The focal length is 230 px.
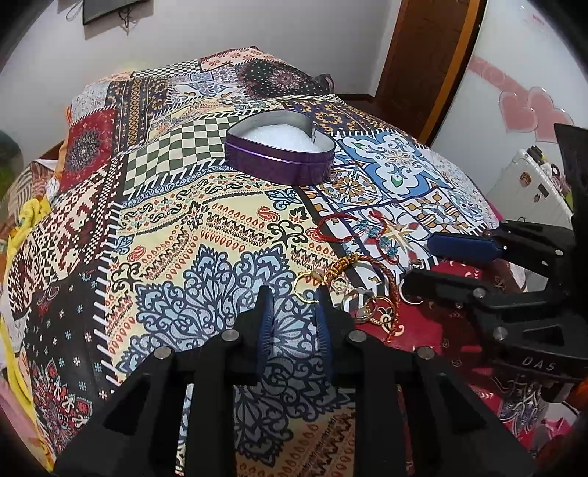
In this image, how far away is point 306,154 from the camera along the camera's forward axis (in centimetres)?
17.4

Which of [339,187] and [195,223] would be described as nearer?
[195,223]

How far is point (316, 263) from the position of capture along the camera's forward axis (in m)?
0.143

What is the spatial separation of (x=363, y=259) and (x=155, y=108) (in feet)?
1.749

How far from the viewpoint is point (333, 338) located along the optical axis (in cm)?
7.7

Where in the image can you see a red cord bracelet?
[332,229]

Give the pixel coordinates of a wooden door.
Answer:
(430, 62)

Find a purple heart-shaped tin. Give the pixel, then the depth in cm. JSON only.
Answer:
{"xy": [280, 156], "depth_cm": 17.6}

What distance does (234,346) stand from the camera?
0.071 metres

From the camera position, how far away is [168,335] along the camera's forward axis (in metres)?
0.110

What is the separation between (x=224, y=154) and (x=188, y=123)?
84 mm

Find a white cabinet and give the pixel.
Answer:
(532, 191)

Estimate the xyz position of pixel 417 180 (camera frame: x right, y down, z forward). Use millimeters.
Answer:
(138, -63, 221)

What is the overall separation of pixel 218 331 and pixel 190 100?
0.491 metres

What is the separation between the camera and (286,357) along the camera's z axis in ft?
0.349

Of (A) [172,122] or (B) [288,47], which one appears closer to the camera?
(A) [172,122]

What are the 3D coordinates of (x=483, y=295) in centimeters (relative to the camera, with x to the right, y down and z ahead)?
(9.1, 2.8, 7.7)

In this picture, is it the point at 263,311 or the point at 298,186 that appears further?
the point at 298,186

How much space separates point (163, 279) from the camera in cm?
13.2

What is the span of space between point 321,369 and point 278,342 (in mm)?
28

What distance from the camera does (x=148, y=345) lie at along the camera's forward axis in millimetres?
101
